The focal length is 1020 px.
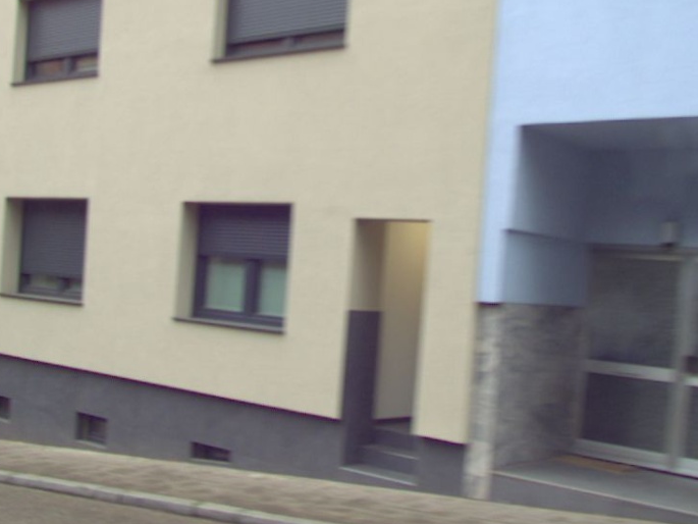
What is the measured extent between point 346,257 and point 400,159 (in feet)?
3.59

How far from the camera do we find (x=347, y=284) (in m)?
10.0

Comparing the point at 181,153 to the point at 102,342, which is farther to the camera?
the point at 102,342

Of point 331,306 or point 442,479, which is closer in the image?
point 442,479

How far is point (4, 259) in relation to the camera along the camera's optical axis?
13.9 metres

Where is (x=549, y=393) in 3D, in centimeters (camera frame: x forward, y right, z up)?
(991, 192, -124)

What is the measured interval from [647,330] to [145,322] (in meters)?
5.61

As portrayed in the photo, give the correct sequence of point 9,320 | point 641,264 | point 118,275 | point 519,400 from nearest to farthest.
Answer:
point 519,400 → point 641,264 → point 118,275 → point 9,320

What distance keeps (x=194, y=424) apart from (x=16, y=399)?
11.6 feet

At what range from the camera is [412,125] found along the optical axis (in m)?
9.65

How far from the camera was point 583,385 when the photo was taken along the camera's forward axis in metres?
10.3

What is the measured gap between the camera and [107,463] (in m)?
12.0

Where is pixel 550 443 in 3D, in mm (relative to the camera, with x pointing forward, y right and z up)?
(9935, 1944, -1722)

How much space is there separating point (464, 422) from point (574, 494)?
3.79 feet

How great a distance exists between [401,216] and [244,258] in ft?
7.66

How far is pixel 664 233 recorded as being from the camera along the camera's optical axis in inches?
383

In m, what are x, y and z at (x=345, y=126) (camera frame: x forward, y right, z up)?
(10.13, -0.04, 1.29)

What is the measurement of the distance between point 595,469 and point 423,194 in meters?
3.02

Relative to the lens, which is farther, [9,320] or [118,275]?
[9,320]

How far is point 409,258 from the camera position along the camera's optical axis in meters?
11.1

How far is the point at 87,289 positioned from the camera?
1261cm

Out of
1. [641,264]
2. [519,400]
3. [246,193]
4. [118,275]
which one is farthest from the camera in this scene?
[118,275]

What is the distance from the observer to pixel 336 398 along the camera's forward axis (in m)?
10.1
